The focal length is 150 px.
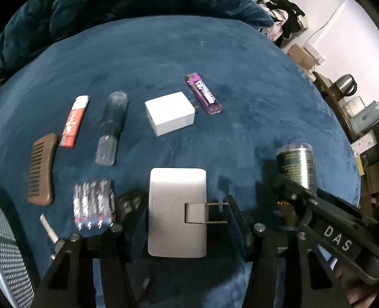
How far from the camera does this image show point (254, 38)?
14.93 inches

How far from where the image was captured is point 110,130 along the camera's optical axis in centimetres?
14.7

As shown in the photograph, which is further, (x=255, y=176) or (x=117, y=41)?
(x=117, y=41)

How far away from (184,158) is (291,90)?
29.6 centimetres

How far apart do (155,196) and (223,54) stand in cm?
31.4

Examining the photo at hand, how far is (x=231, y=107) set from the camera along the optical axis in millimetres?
203

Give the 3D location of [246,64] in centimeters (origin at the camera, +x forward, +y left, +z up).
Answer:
(27.3, -12.4, 19.6)

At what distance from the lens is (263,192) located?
158 millimetres

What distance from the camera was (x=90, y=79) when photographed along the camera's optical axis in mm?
193

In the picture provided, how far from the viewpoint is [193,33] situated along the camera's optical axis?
1.004 feet

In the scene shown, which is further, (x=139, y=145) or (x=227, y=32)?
(x=227, y=32)

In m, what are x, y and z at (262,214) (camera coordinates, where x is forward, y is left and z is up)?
(0.146, -0.081, -0.067)

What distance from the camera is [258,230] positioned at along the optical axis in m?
0.069

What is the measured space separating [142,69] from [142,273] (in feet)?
0.895

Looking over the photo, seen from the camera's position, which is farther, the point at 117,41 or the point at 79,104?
the point at 117,41

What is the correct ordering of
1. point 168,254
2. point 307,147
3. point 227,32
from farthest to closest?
point 227,32 → point 307,147 → point 168,254

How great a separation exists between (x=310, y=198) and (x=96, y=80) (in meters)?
0.305

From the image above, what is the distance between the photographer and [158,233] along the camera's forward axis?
92 millimetres

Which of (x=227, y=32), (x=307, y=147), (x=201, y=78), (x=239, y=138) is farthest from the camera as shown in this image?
(x=227, y=32)

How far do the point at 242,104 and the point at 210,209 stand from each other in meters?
0.156

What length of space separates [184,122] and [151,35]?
285 millimetres

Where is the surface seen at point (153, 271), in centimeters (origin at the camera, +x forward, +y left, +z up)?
(10.9, 3.4, -10.9)

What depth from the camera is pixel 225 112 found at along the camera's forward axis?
197 mm
